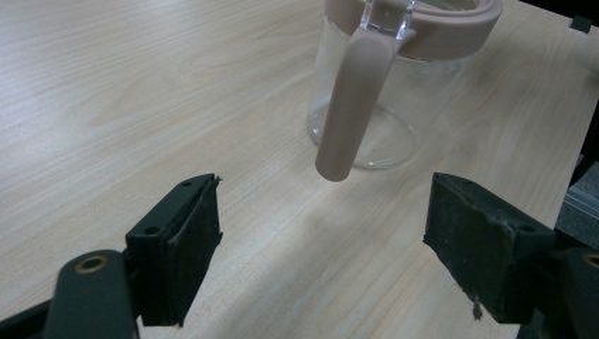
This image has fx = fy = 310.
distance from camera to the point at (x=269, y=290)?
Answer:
It's about 135 mm away.
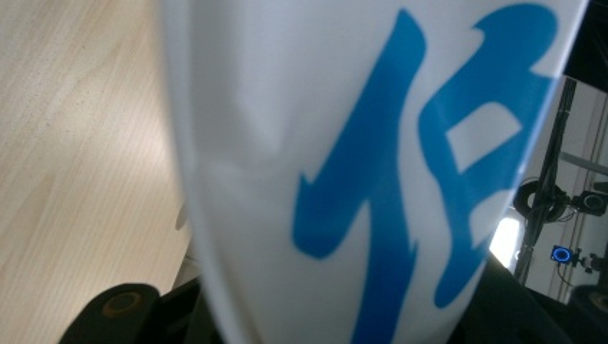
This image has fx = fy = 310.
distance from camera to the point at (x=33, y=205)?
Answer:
It's about 161 mm away.
